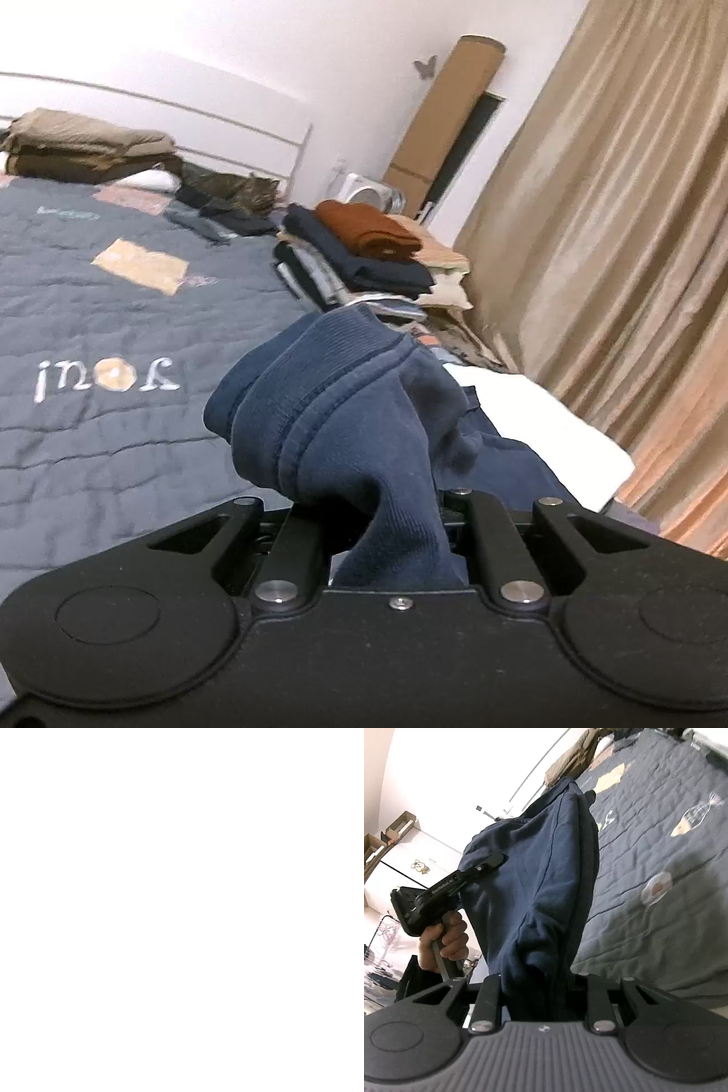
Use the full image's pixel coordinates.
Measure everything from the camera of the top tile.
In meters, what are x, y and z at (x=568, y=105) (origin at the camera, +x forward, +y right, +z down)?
(1.401, 0.853, -1.129)

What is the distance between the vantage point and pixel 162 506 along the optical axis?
0.359m

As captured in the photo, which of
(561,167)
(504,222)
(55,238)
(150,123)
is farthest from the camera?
(504,222)

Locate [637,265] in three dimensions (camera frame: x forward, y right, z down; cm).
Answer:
(120.9, 94.1, -35.2)

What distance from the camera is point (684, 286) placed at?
3.550 ft

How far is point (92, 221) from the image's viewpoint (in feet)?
2.739

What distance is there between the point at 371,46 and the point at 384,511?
2.224 metres

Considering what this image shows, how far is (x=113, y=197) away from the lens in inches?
40.81

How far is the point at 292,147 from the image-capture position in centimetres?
173.4

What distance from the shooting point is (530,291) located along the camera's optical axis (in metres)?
1.558

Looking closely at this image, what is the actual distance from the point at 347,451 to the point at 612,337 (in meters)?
1.525

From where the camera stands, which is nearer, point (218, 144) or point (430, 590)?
point (430, 590)

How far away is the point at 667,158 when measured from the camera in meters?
1.106

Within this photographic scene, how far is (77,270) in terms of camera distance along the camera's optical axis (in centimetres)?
63.2

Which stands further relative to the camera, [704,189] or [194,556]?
[704,189]

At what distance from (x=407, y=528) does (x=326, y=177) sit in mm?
2126

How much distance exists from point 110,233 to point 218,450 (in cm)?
70.2

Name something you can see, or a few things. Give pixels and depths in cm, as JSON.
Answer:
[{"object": "tan curtain", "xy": [679, 268], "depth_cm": 108.3}]
